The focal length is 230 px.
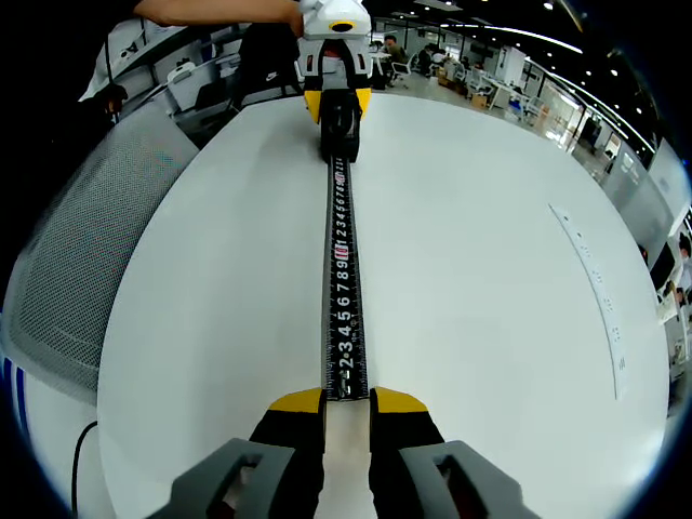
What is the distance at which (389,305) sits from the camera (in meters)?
0.160

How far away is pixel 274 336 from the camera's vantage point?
0.482 feet

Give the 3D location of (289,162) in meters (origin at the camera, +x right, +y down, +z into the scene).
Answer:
(-0.075, -0.145, 0.258)

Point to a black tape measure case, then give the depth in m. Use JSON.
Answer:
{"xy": [341, 117], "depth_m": 0.208}

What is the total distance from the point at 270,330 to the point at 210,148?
1.223 feet

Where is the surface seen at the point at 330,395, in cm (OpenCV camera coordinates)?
(-1.0, 6.6, 11.6)

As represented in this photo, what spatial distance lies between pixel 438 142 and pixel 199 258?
36.7cm

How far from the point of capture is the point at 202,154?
11.92 inches

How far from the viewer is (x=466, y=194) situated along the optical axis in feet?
0.753

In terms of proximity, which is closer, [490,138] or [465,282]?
[465,282]

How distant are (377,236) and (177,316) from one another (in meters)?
0.185

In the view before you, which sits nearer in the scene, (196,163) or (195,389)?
(195,389)

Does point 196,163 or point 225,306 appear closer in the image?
point 225,306

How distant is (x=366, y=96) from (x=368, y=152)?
8.2cm

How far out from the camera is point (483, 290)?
0.545ft

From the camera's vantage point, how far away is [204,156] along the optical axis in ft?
0.974

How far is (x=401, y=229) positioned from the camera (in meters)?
0.197

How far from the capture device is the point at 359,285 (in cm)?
15.8

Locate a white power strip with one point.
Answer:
(594, 285)
